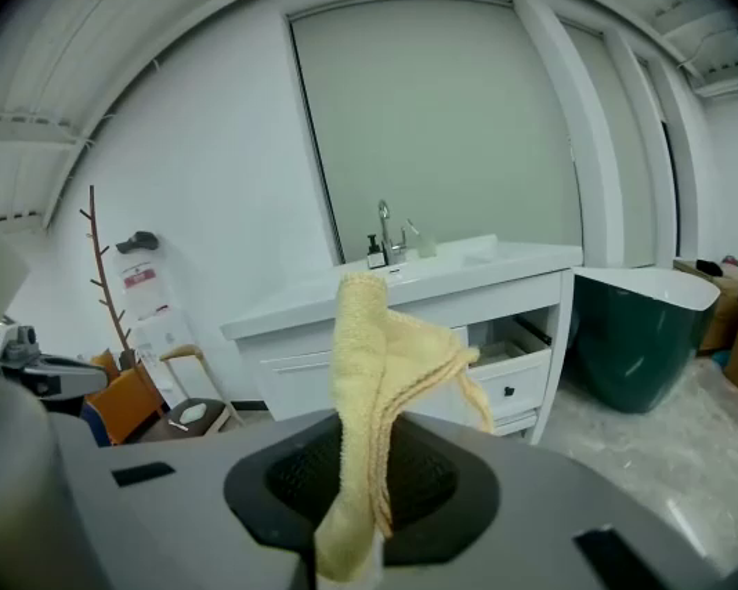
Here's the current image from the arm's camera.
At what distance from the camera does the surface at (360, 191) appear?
1037 mm

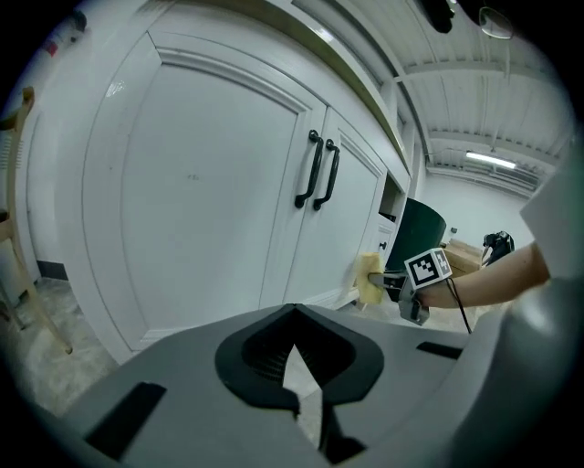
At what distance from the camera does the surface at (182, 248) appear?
136 mm

